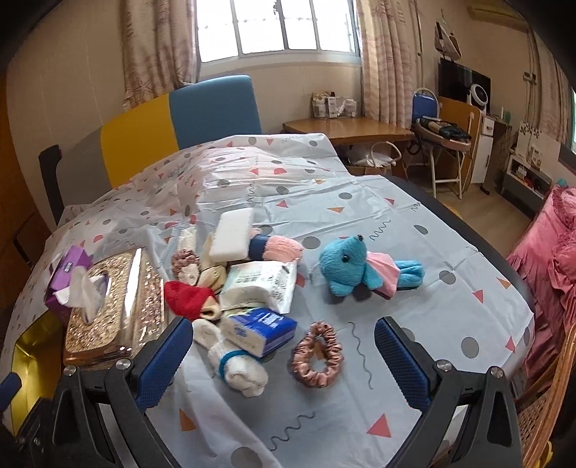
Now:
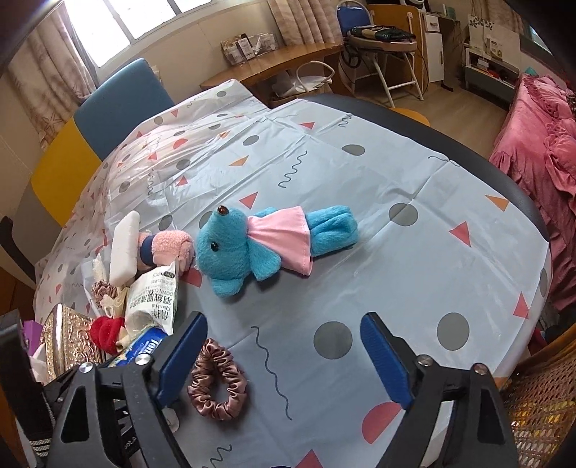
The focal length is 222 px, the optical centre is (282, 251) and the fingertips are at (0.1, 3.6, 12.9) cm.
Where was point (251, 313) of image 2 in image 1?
[348, 313]
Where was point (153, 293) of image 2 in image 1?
[273, 278]
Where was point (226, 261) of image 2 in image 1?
[351, 271]
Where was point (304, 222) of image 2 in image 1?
[394, 264]
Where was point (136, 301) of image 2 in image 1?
[249, 279]
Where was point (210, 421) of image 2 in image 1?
[300, 387]
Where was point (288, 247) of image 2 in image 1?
[387, 275]
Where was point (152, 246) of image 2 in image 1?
[268, 243]
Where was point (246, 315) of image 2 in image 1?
[344, 314]
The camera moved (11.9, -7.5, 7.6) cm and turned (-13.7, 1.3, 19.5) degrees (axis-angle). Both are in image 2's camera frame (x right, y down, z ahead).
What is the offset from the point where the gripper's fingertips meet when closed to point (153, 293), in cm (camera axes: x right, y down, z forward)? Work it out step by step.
Same point in image 1: (273, 278)
Lens distortion: too large to triangulate
Depth ≈ 20.3 cm
Right of the camera ≈ -13.7 cm
Down from the camera ≈ 4.4 cm
Offset = (right, down, depth) - fingertips = (-13.7, 4.4, 20.3) - (0.1, 3.6, 12.9) = (-13.8, 0.8, 7.4) cm
Between the fingers? no
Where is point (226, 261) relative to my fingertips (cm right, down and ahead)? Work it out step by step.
Same point in image 1: (351, 271)
Lens distortion: small
Without the rotation = (351, 271) rotated by (13.7, -1.3, -19.5) degrees = (341, 195)
Disparity in x = 341 - 226 = 115 px
Pixels from centre = 341 - 282 = 59 px
Depth = (focal length × move right - pixels from centre × move ahead) / disparity = (222 × 11.9 - 59 × 7.6) / 115 = (2641.8 - 448.4) / 115 = 2193.4 / 115 = 19.1 cm
Right of the camera = (x - centre x) × depth / focal length = (226 - 282) × 19.1 / 222 = -4.8 cm
Down from the camera = (y - centre y) × depth / focal length = (261 - 251) × 19.1 / 222 = 0.9 cm
Offset = (right, down, depth) - fingertips = (-4.8, 0.9, 19.1) - (0.1, 3.6, 12.9) = (-4.9, -2.7, 6.2) cm
Between the fingers? no
